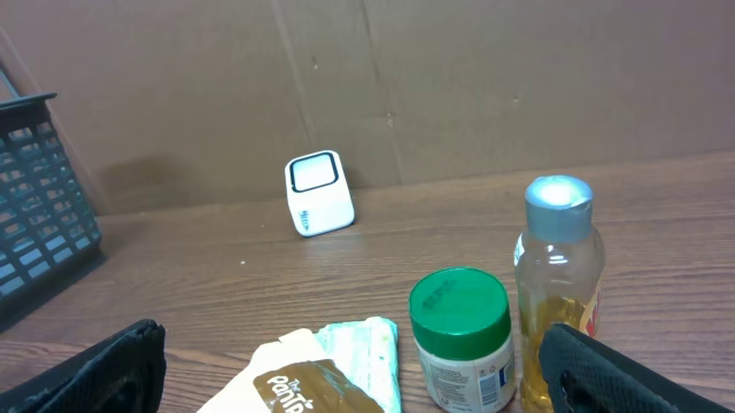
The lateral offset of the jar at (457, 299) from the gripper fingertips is 6 centimetres to the right.
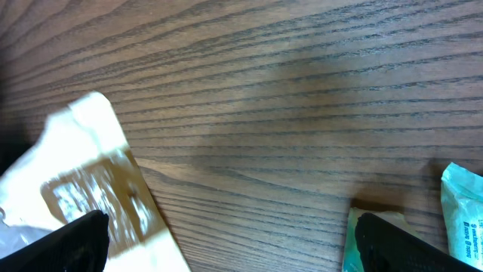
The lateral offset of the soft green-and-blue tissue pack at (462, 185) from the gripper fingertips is 9 centimetres to the right.
